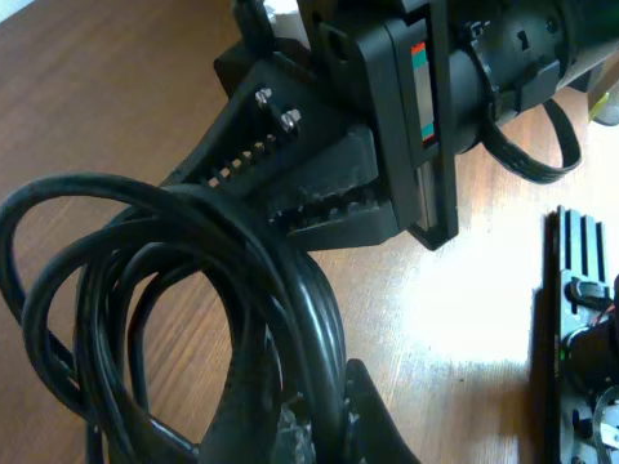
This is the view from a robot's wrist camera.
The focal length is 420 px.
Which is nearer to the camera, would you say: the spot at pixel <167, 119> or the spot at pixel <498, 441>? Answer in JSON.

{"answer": "spot at pixel <498, 441>"}

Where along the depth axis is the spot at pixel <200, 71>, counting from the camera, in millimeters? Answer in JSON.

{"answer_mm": 562}

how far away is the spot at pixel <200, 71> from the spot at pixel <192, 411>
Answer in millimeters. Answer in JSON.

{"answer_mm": 421}

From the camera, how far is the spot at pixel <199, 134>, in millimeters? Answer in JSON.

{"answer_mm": 502}

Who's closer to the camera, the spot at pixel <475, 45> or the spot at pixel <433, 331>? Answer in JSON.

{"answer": "spot at pixel <475, 45>"}

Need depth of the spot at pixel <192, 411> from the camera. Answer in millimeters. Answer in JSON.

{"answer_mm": 342}

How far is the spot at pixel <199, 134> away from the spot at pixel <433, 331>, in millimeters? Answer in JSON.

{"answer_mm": 343}

